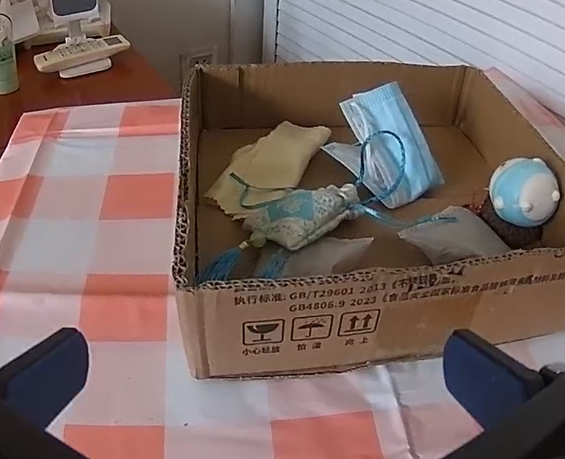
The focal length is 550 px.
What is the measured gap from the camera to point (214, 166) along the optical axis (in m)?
0.421

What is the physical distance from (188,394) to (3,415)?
0.728 feet

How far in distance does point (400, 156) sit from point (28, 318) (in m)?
0.277

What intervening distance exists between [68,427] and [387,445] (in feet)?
0.557

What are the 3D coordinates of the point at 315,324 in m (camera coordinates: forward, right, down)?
(0.268, 0.016, 0.047)

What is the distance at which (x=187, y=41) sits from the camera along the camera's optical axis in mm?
1062

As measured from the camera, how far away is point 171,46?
105.1 cm

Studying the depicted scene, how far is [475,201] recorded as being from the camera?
1.307 ft

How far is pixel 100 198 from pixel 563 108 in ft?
1.658

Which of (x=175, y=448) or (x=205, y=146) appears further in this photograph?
(x=205, y=146)

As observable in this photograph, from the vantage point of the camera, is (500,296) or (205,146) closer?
(500,296)

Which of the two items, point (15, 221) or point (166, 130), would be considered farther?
point (166, 130)

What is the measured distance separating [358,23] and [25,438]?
0.865m

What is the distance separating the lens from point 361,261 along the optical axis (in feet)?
1.112

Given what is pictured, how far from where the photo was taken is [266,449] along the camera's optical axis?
26.6 cm

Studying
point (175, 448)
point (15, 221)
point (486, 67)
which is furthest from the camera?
point (486, 67)

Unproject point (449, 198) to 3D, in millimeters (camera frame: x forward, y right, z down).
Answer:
(398, 126, -23)

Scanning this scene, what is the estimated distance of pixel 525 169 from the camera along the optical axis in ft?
1.088

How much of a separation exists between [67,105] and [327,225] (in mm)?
443

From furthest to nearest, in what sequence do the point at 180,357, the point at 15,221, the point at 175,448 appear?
the point at 15,221 → the point at 180,357 → the point at 175,448

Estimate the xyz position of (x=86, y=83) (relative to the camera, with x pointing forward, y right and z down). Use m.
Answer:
(0.675, -0.260, -0.193)

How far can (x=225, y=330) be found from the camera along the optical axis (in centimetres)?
26.2

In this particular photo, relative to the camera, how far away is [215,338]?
26.4cm
